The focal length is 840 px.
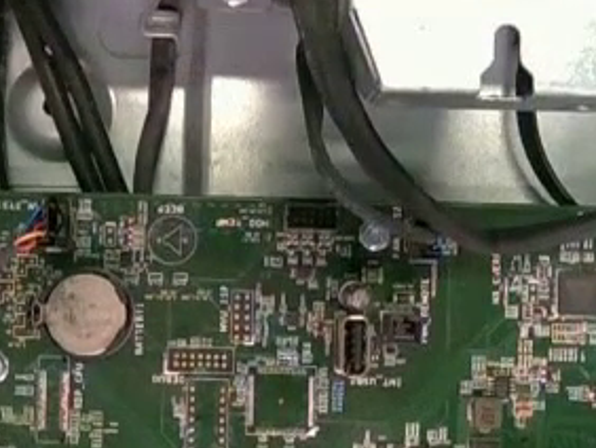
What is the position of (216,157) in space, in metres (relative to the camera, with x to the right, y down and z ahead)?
(-0.022, -0.018, 0.225)

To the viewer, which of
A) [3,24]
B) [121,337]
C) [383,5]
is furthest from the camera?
[3,24]

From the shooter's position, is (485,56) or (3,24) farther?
(3,24)

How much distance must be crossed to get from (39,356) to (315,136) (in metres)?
0.10

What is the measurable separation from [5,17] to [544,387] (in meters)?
0.17

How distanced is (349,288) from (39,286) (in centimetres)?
7.7

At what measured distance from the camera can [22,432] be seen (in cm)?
20.3

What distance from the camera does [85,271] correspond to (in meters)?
0.20

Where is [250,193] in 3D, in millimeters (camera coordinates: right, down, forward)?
(-13, -8, 224)

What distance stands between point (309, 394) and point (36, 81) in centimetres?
11.0

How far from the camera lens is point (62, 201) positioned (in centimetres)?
20.8

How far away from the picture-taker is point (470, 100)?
0.14 metres

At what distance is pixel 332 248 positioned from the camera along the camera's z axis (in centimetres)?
21.1

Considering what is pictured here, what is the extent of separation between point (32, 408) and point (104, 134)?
7.3cm

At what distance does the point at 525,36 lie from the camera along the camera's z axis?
0.434 ft

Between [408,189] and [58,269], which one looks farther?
[58,269]

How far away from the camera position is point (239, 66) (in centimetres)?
22.7

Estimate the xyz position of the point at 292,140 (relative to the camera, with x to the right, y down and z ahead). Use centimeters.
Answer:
(-0.2, -2.2, 22.6)

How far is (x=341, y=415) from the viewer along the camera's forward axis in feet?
0.68

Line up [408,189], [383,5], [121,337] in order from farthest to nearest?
[121,337] > [408,189] > [383,5]

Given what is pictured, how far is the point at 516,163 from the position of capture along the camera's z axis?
229mm

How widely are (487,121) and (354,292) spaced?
64 mm
